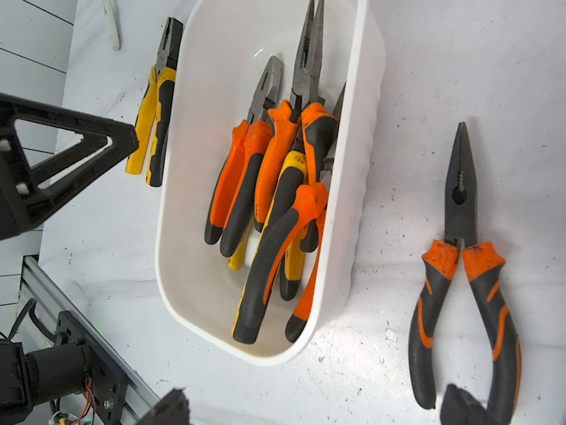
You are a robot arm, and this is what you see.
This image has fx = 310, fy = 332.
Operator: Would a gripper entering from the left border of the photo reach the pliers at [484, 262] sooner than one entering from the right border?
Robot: No.
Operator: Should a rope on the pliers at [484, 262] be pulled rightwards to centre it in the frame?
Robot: No.
